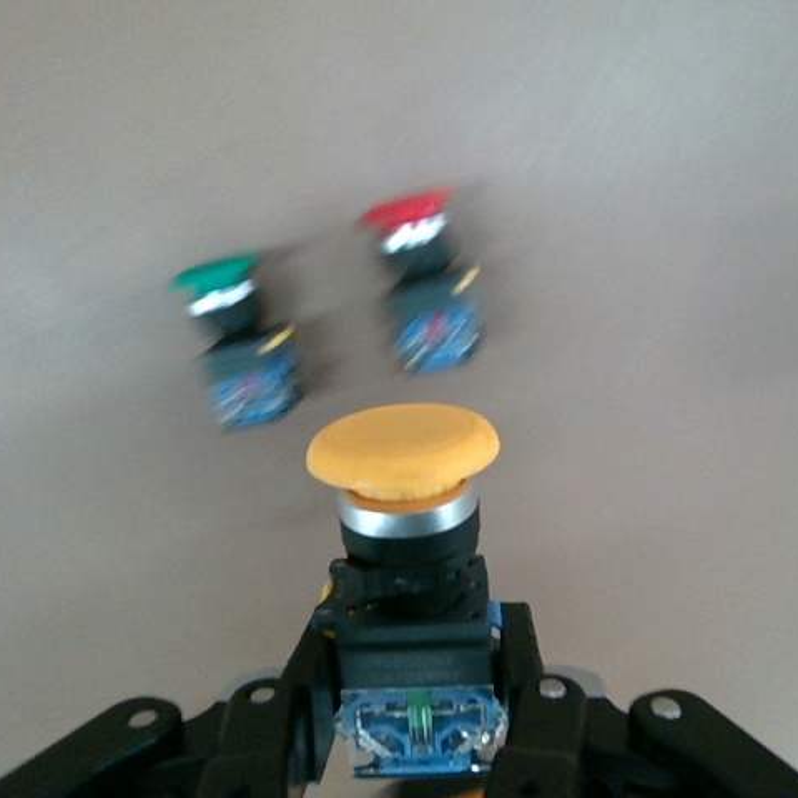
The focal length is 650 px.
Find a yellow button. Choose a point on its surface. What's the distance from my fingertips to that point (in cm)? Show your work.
Where the fingertips would meet: at (421, 635), depth: about 16.4 cm
Yellow button: at (396, 453), depth: about 12.6 cm
Ahead = object depth - fingertip depth = 12.6 - 16.4 = -3.8 cm
Right of the fingertips: about -0.2 cm
Down from the fingertips: about -5.0 cm
Straight-line distance = sqrt(ahead^2 + right^2 + down^2) = sqrt((-3.8)^2 + (-0.2)^2 + (-5.0)^2) = 6.3 cm
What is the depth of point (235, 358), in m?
0.304
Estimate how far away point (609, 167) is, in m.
0.301
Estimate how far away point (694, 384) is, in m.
0.336
